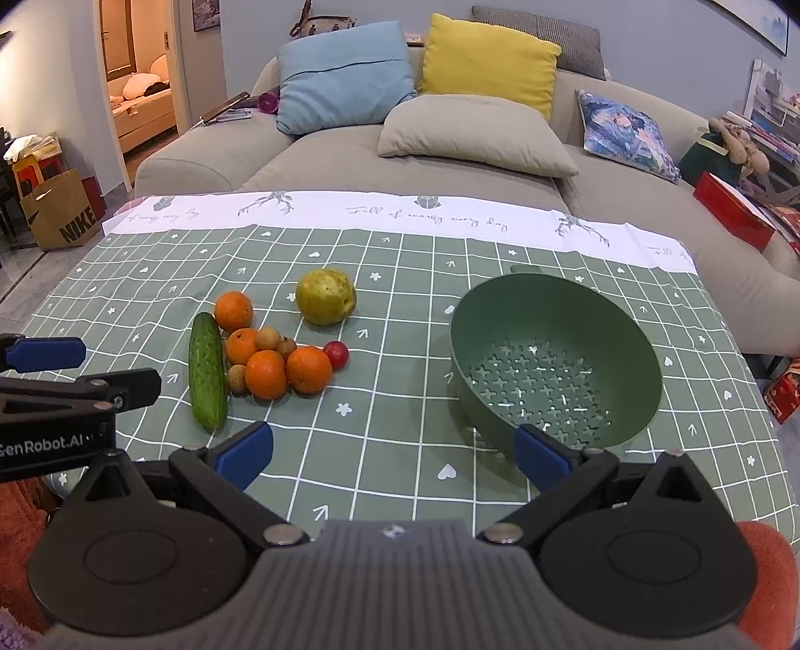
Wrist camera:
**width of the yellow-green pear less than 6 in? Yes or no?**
yes

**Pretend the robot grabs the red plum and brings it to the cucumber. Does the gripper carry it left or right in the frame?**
left

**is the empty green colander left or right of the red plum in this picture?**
right

